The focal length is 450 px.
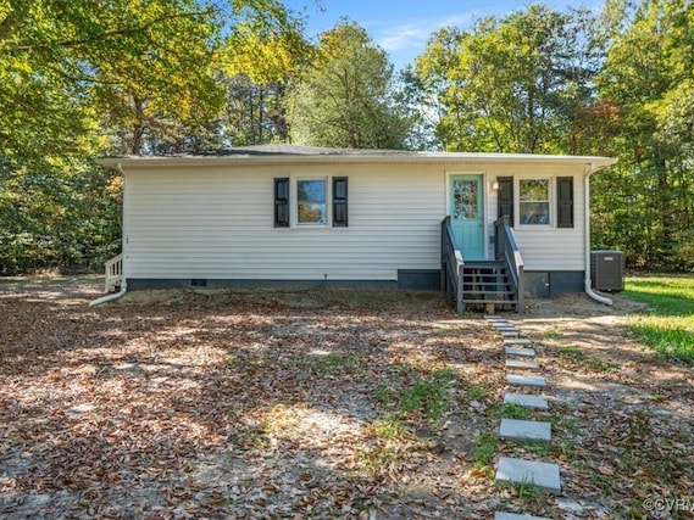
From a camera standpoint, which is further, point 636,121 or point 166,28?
point 636,121

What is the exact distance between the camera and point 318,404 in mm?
3414

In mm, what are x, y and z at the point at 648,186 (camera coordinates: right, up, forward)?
(11496, 2799, 17846)

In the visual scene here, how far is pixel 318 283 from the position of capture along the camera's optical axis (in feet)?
31.0

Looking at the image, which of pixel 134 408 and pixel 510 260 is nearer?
pixel 134 408

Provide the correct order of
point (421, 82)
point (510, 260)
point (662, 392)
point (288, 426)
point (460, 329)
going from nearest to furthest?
point (288, 426) → point (662, 392) → point (460, 329) → point (510, 260) → point (421, 82)

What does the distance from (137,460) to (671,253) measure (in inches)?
789

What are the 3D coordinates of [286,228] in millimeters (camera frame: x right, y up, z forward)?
(-1275, 660, 9410)

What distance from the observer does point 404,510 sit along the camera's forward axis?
2.11 m

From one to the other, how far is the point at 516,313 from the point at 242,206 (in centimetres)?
570

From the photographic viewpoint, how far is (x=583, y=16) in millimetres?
19407

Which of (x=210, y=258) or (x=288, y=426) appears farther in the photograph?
(x=210, y=258)

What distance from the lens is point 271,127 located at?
2521 cm

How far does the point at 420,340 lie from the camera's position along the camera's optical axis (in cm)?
557

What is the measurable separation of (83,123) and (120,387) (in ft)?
28.7

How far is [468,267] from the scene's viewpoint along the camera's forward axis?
820 cm

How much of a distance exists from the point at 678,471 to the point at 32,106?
10745mm

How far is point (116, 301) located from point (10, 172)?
9.31 m

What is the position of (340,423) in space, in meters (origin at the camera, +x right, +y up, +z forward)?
(-0.04, -1.11, 3.08)

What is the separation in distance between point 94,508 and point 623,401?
3560 mm

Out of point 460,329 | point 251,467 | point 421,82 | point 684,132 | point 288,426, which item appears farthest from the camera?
point 421,82

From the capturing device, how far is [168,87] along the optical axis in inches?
379

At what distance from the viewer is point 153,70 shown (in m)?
9.12
